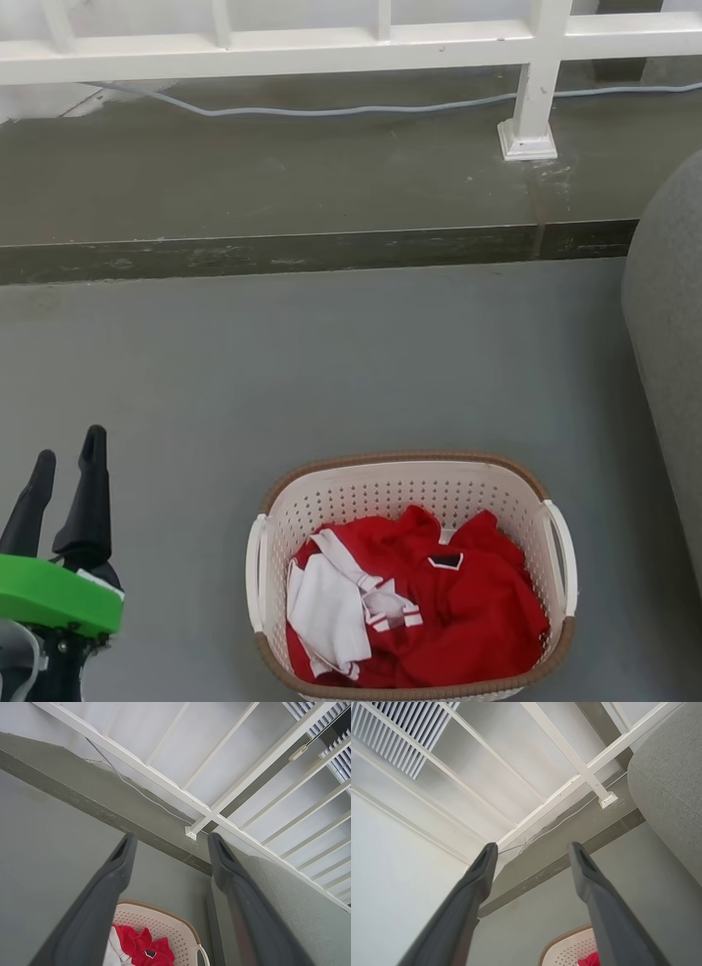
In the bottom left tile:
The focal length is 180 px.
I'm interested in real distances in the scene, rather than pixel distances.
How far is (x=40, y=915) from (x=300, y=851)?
1344mm

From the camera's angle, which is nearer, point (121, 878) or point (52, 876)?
point (121, 878)

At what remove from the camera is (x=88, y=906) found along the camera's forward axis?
63mm

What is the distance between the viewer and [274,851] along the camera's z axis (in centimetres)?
120.5

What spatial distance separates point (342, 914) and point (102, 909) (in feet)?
3.011

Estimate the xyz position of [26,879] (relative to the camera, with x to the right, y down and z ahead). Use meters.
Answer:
(-0.383, 0.119, 0.432)

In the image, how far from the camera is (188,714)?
0.812m

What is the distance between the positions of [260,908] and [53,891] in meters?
0.548

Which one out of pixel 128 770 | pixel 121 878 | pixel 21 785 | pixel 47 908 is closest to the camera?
pixel 121 878

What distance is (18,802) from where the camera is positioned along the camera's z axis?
53.7 cm

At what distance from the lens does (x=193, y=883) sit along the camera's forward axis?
0.853 m

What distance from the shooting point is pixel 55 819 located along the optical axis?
0.590 m

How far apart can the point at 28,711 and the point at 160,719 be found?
52.8 cm

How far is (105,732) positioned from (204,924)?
32.85 inches

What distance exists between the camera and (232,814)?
112.7 cm

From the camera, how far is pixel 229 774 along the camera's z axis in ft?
3.347

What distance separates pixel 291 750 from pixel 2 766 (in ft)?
3.829

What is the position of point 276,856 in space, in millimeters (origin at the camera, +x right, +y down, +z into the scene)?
(590, 133, 1077)

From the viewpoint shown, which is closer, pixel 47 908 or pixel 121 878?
pixel 121 878

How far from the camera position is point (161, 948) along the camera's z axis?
0.523 meters

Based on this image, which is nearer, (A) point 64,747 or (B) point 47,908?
(B) point 47,908

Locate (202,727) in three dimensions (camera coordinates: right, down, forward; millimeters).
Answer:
(130, -517, 857)

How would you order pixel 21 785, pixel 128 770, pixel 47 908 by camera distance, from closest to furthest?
pixel 47 908 < pixel 21 785 < pixel 128 770
